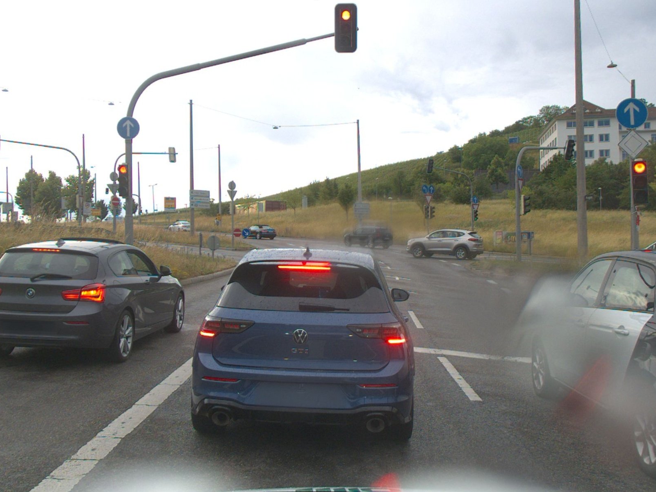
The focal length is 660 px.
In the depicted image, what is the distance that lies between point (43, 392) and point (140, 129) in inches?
479

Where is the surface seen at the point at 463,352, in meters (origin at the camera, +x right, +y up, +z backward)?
(1.97, -1.48, -9.69)

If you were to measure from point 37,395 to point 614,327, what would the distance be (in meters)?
5.29

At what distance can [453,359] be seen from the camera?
9185 mm

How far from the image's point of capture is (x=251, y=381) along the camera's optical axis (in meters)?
4.58

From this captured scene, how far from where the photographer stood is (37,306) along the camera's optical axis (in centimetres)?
742

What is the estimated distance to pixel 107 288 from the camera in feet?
25.0

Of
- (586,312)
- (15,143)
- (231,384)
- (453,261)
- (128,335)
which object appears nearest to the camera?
(231,384)

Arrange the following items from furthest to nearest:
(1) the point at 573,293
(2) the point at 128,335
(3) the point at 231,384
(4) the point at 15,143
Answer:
(4) the point at 15,143 → (2) the point at 128,335 → (1) the point at 573,293 → (3) the point at 231,384

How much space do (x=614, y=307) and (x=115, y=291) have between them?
5447 millimetres

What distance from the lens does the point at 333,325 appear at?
464 cm

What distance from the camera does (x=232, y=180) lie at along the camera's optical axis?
47389mm

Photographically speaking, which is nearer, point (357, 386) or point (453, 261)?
point (357, 386)

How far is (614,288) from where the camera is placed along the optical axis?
5.65 metres

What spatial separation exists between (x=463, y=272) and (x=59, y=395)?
930 inches

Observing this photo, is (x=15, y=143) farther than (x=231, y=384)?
Yes

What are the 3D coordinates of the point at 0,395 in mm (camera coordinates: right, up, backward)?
(-3243, -1410, -6492)

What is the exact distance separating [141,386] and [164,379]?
1.09ft

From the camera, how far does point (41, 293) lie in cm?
741

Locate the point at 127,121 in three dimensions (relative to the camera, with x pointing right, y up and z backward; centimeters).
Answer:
(-541, 320, -1768)

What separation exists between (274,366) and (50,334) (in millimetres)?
3811

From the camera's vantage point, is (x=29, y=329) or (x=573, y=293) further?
(x=29, y=329)

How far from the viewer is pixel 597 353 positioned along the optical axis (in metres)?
5.69
